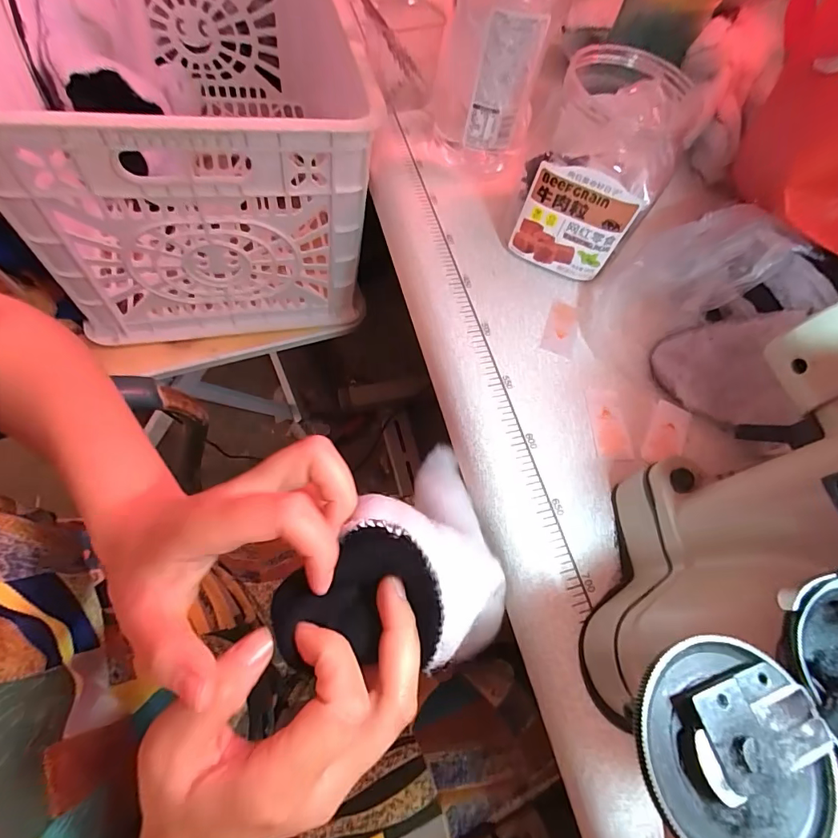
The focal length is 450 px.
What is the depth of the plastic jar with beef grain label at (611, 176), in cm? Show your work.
Endpoints: (650, 53), (553, 272)
True span ~ 19.2 cm
Apparent span = sqrt((650 - 553)**2 + (272 - 53)**2) = 240 px
Distance from the camera = focal length * true span / apparent span = 450 * 19.2 / 240 = 36.0 cm
